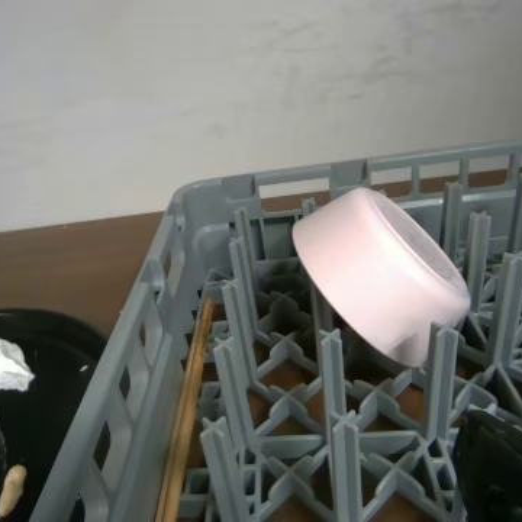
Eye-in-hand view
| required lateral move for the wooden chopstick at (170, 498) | left |
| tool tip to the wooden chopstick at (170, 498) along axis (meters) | 0.10 |
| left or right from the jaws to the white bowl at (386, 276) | right |
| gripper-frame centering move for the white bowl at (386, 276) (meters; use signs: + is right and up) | [0.09, -0.04] |
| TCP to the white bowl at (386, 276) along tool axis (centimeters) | 16 |
